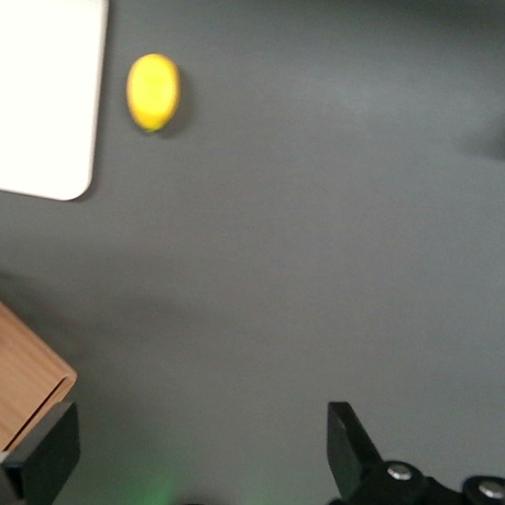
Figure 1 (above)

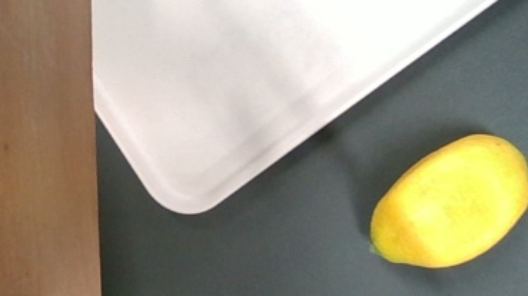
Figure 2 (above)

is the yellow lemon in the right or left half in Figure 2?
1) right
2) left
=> 1) right
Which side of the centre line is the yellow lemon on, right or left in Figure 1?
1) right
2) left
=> 2) left
